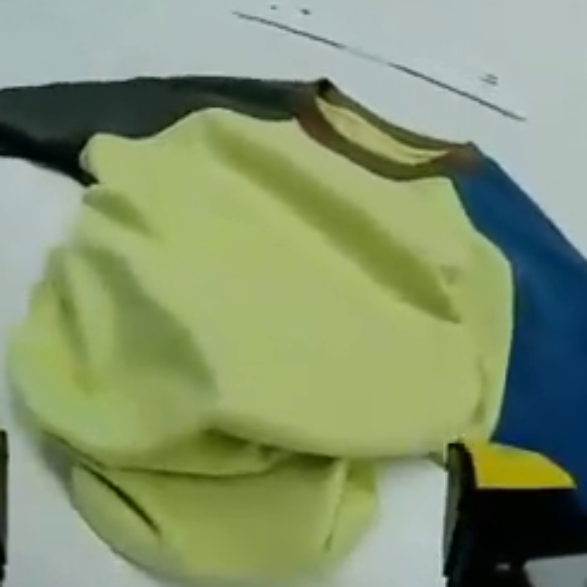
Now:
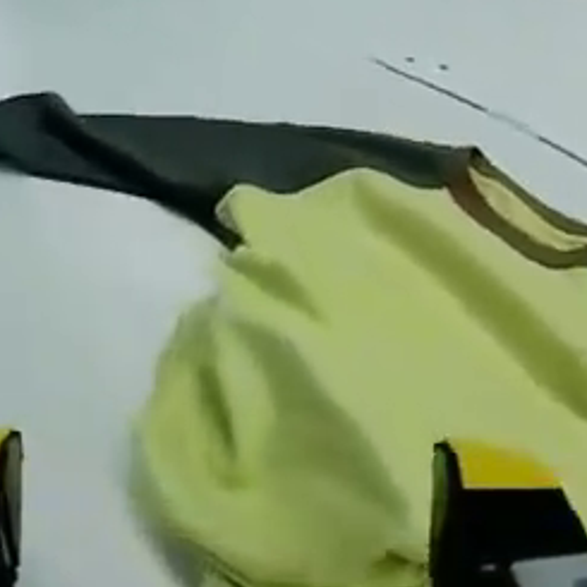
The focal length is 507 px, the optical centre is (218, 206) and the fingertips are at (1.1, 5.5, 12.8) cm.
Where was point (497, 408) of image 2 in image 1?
[336, 313]
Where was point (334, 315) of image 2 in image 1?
[170, 235]
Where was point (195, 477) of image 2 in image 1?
[58, 388]
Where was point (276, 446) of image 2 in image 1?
[122, 353]
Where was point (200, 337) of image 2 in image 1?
[59, 268]
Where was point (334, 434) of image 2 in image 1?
[168, 337]
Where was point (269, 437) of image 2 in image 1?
[115, 346]
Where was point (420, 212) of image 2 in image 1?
[267, 142]
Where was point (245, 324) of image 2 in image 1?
[90, 249]
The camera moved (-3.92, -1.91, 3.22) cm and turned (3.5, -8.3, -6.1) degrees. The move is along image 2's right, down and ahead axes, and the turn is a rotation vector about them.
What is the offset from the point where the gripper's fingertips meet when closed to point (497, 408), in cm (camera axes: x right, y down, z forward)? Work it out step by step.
Same point in image 1: (336, 313)
Lens distortion: too large to triangulate
Estimated depth ~ 18.7 cm
Right of the camera ~ 12.3 cm
Down from the camera ~ 8.9 cm
From the fingertips = (right, down, depth) - fingertips = (12.3, 8.9, 18.7) - (1.1, 5.5, 12.8) = (11.2, 3.4, 5.9) cm
Would the fingertips close on that exact spot? no
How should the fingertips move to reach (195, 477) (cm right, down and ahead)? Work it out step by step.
Same point in image 1: (58, 388)
Lens distortion: too large to triangulate
Estimated depth ~ 16.4 cm
Right of the camera ~ -0.8 cm
Down from the camera ~ 9.8 cm
From the fingertips = (right, down, depth) - fingertips = (-0.8, 9.8, 16.4) - (1.1, 5.5, 12.8) = (-1.9, 4.3, 3.6) cm
Would the fingertips close on that exact spot? no
